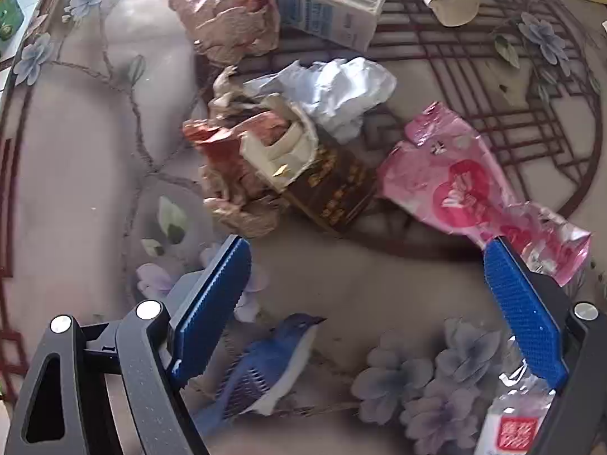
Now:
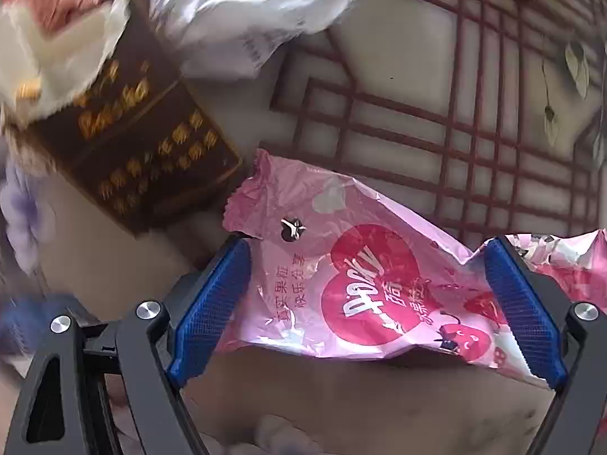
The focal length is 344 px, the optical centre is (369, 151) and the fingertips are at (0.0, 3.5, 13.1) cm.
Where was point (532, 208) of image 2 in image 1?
[519, 143]
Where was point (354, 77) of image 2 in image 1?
[398, 117]
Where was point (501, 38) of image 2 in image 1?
[456, 60]
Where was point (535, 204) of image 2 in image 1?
[520, 140]
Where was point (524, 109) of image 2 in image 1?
[488, 93]
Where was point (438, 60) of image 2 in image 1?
[431, 89]
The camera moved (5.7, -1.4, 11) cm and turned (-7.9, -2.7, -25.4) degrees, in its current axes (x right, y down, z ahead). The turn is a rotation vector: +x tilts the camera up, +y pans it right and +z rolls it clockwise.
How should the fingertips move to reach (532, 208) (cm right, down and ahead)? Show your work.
Same point in image 1: (519, 143)
Lens distortion: large, but it mostly cancels out here
Corrected for the turn = (519, 143) rotated by (7.9, 2.7, 25.4) degrees = (537, 167)
Shift in y = 167 − 208 = -41 px
Pixels from centre = 167 − 151 = 16 px
Depth = (focal length × move down − pixels from centre × move ahead) ÷ shift = (344 × (-1.4) − 16 × 11) ÷ (-41) = (-481.6 − 176) ÷ (-41) = -657.6 ÷ (-41) = 16.0 cm
Right of the camera ≈ 8.3 cm
Down from the camera ≈ 2.9 cm
Offset = (right, down, depth) − fingertips = (8.3, 2.9, 16.0) − (0.0, 3.5, 13.1) = (8.3, -0.6, 2.9) cm
Between the fingers? no
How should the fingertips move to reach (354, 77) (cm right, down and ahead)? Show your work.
Same point in image 1: (398, 117)
Lens distortion: small
Corrected for the turn = (398, 117) rotated by (7.9, 2.7, 25.4) degrees = (437, 89)
Shift in x = 437 − 354 = 83 px
Pixels from centre = 437 − 369 = 68 px
Depth = (focal length × move right − pixels from centre × move ahead) ÷ shift = (344 × 5.7 − 68 × 11) ÷ 83 = (1960.8 − 748) ÷ 83 = 1212.8 ÷ 83 = 14.6 cm
Right of the camera = (x − centre x) × depth ÷ focal length = (354 − 369) × 14.6 ÷ 344 = -0.6 cm
Down from the camera = (y − centre y) × depth ÷ focal length = (77 − 151) × 14.6 ÷ 344 = -3.1 cm
Offset = (right, down, depth) − fingertips = (-0.6, -3.1, 14.6) − (0.0, 3.5, 13.1) = (-0.6, -6.6, 1.5) cm
Between the fingers? no
